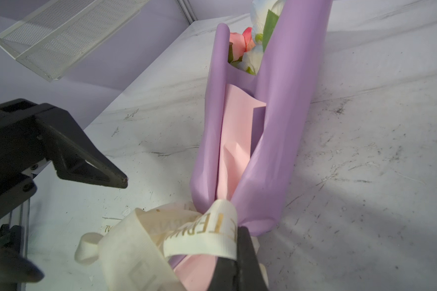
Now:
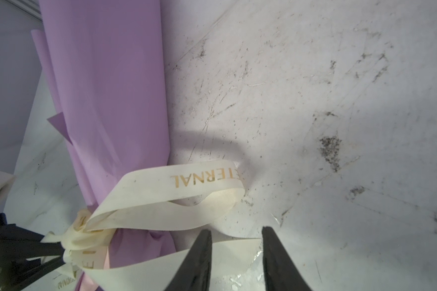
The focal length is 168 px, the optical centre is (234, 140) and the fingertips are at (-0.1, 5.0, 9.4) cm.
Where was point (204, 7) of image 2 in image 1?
[356, 71]
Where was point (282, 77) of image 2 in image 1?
out of view
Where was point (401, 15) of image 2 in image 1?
out of view
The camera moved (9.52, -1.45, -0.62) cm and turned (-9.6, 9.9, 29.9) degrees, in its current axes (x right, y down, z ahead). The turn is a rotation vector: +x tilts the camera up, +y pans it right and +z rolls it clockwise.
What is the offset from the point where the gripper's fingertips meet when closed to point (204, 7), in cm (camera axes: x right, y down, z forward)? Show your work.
Match in image 1: (356, 71)
Lens distortion: small
Corrected for the turn = (356, 71) rotated by (9.6, -9.9, -29.9) degrees = (271, -3)
Shift in x = 271 - 204 = 67 px
Pixels from centre = 271 - 234 = 37 px
Depth = (focal length * move right - pixels from centre * move ahead) / shift = (168 * 9.52 - 37 * (-0.62)) / 67 = (1599.36 - (-22.94)) / 67 = 1622.3 / 67 = 24.2 cm
Right of the camera: about -4.3 cm
Down from the camera: about -18.1 cm
From the fingertips = (right, down, depth) - fingertips = (-4.3, -18.1, 24.2) - (-0.1, 5.0, 9.4) = (-4.2, -23.1, 14.8) cm
Is that point where the fingertips would close? no
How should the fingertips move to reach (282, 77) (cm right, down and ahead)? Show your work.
Match in image 1: out of view, so can't triangulate
Depth by eye: about 16.6 cm
Right of the camera: about 4.8 cm
Down from the camera: about -5.9 cm
From the fingertips = (right, down, depth) - fingertips = (4.8, -5.9, 16.6) - (-0.1, 5.0, 9.4) = (4.9, -10.9, 7.2) cm
Is that point where the fingertips would close? no
